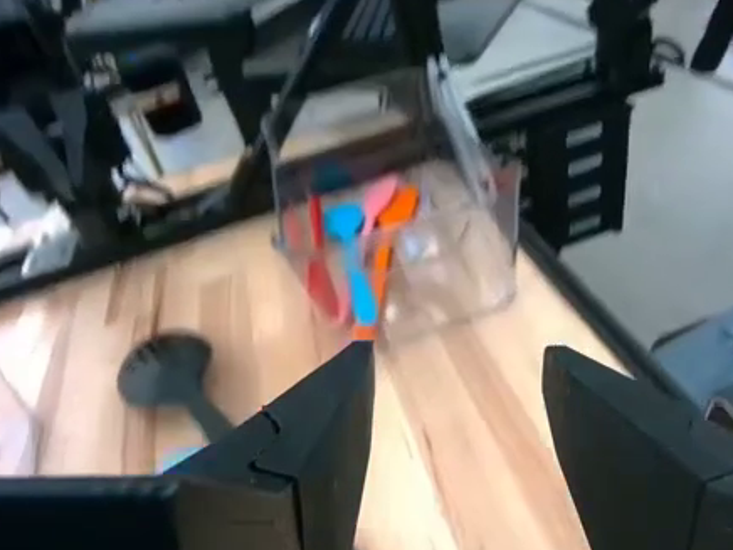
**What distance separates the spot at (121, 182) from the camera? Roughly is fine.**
About 62 centimetres

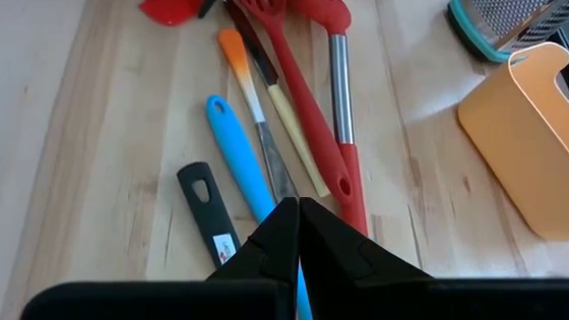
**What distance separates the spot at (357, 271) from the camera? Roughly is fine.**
About 6 centimetres

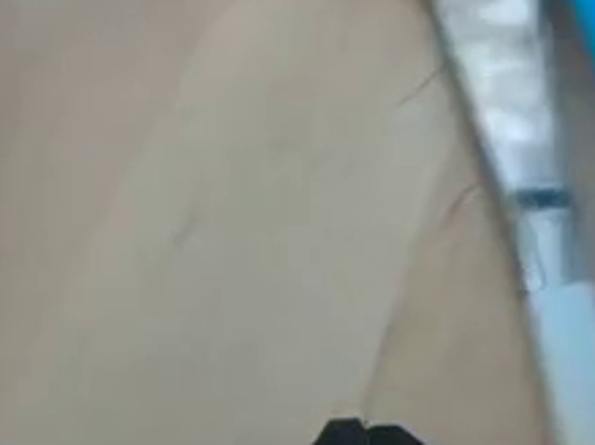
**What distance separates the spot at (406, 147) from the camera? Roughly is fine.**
About 13 centimetres

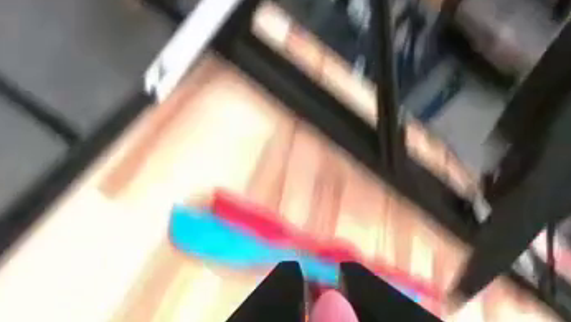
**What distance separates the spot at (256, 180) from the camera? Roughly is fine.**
About 45 centimetres

